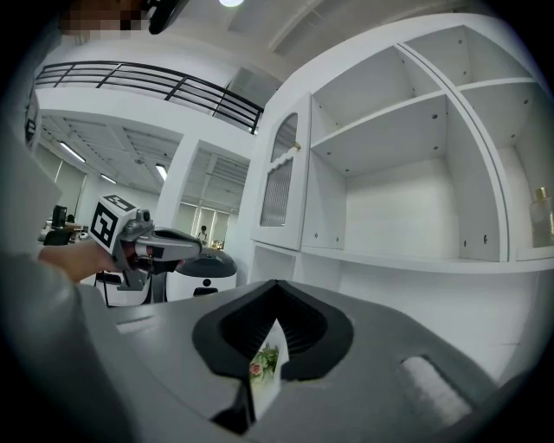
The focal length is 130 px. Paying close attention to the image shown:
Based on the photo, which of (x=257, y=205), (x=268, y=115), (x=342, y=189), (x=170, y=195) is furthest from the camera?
(x=268, y=115)

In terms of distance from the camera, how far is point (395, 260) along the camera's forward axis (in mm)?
154

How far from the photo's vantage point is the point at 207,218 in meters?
4.771

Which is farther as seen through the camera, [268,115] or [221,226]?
[221,226]

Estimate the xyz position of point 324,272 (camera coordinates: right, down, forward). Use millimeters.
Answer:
(152, 174, 393)

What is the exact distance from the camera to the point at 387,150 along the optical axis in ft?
0.970

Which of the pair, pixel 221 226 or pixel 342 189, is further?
pixel 221 226

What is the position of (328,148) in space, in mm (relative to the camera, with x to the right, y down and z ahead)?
(159, -219, 361)

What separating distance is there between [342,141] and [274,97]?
208.7cm

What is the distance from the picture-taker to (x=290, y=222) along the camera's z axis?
36.9 centimetres

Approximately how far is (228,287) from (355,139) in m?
1.072

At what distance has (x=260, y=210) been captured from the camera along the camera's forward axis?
560 mm

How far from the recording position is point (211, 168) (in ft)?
7.130

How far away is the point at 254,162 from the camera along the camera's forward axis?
1557 mm

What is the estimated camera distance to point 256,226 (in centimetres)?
54.8

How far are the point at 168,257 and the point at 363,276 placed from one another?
1.745 ft

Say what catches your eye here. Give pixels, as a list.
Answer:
- shelves [407,174]

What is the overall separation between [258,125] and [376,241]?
2386 millimetres
